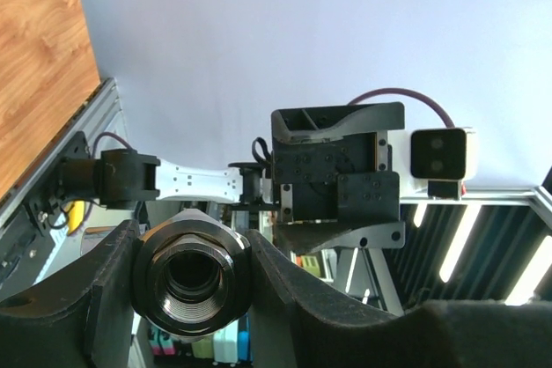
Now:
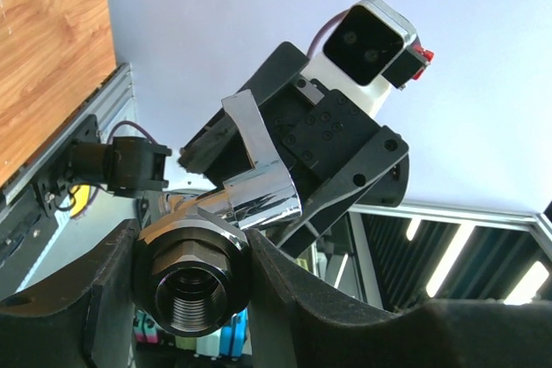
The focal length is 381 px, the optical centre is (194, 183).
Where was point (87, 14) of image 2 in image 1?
[65, 34]
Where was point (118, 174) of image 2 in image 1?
[109, 187]
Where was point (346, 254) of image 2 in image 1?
[356, 248]
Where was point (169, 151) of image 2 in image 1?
[158, 161]
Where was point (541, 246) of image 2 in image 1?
[544, 220]
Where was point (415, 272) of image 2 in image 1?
[426, 258]
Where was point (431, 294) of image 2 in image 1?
[445, 279]
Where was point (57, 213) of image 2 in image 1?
[52, 232]
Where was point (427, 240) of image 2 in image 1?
[435, 225]
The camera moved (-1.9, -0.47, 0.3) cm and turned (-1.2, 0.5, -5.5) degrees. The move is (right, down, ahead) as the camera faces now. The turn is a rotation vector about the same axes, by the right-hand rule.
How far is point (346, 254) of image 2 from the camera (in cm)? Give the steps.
In image 1: (356, 248)
Lens distortion: small
Without the rotation = (356, 248) rotated by (1.2, -0.5, 5.5) degrees = (345, 255)
Disparity in x = 345 − 346 = -1 px, too small to triangulate
Depth ≈ 448.0 cm
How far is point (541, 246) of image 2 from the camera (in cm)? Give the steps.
In image 1: (544, 220)
Lens distortion: too large to triangulate
Depth ≈ 80.7 cm
